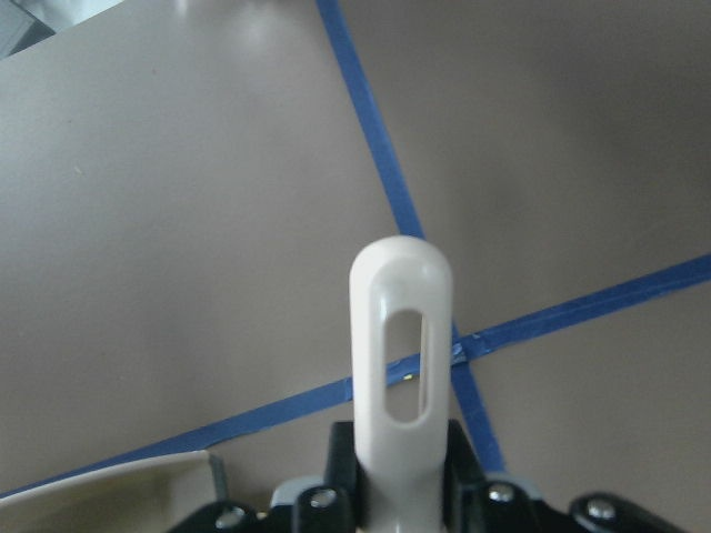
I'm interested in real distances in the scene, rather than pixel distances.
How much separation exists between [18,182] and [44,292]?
0.217ft

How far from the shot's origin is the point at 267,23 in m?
0.267

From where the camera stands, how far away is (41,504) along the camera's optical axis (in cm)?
24.4

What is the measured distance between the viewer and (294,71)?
26.0 centimetres

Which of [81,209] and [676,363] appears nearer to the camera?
[676,363]

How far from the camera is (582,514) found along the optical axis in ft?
0.345

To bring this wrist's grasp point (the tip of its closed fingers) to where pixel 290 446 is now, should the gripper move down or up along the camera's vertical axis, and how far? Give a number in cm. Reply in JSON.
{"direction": "down", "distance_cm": 2.2}

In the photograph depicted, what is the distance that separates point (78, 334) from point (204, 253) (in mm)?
78

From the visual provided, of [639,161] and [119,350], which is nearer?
[639,161]

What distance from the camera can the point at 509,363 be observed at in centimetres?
21.7

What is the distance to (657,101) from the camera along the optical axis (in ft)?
0.729

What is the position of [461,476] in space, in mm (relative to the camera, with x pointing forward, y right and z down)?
(126, 25, 51)

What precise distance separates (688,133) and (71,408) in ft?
1.022

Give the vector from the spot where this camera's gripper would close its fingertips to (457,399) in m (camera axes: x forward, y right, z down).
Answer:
(0.059, 0.030, -0.002)

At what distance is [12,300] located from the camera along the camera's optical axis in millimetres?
272

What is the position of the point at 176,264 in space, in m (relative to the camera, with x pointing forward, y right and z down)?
(0.256, -0.090, -0.002)

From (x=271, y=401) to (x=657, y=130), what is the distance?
207 mm

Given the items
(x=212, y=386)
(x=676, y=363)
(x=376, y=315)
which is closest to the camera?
(x=376, y=315)

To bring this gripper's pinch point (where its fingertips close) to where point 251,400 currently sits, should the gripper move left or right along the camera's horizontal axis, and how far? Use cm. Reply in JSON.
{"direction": "left", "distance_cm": 6.1}

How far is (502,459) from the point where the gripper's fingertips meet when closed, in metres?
0.073

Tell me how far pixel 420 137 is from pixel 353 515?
0.564 feet

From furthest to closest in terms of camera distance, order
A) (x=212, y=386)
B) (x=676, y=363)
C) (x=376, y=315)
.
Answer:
(x=212, y=386)
(x=676, y=363)
(x=376, y=315)

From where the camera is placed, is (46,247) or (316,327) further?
(46,247)

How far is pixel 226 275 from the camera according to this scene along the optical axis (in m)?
0.250

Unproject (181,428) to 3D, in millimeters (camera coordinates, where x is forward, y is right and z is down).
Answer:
(242, -82, 75)

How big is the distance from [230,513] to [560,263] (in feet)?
0.554

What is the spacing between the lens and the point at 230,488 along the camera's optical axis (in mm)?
233
